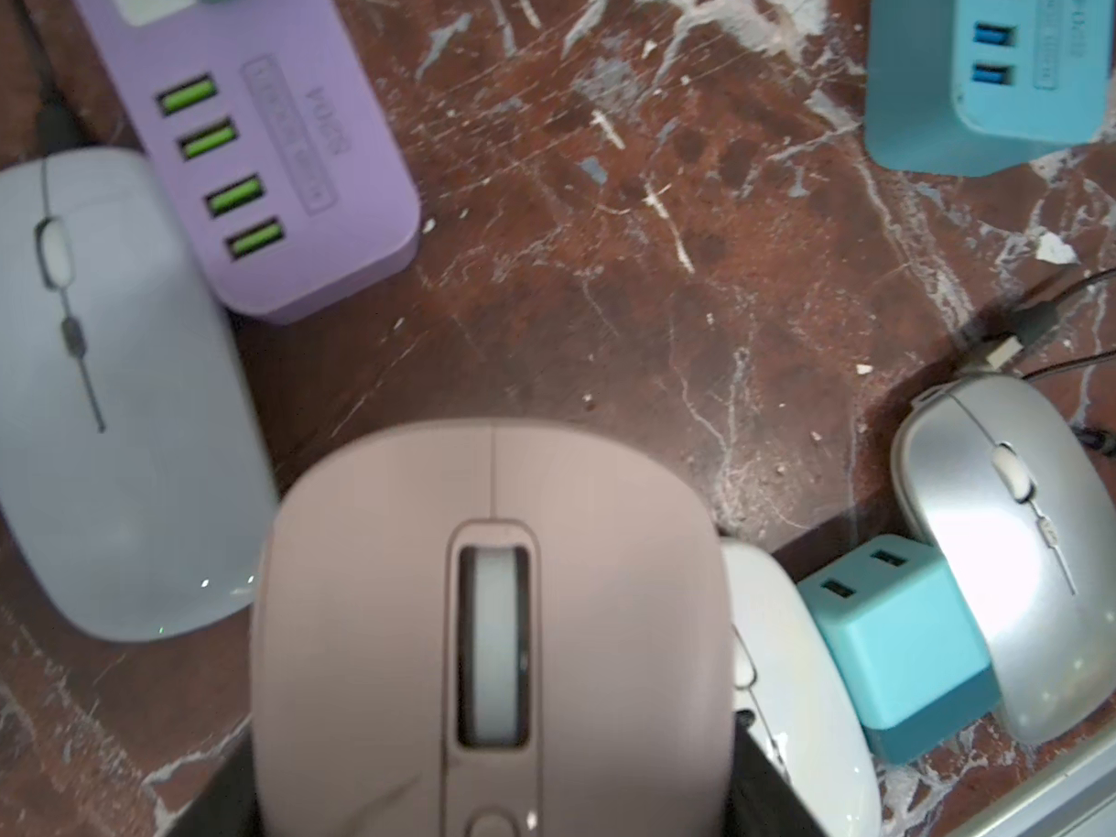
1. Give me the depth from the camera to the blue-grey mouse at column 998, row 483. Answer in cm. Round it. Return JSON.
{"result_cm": 18}
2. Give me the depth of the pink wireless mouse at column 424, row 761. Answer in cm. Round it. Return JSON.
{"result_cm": 6}
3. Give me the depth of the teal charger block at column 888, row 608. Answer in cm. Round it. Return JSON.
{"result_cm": 17}
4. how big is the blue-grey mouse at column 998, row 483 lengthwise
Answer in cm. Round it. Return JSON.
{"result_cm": 11}
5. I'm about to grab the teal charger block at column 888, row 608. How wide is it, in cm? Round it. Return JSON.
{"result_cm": 4}
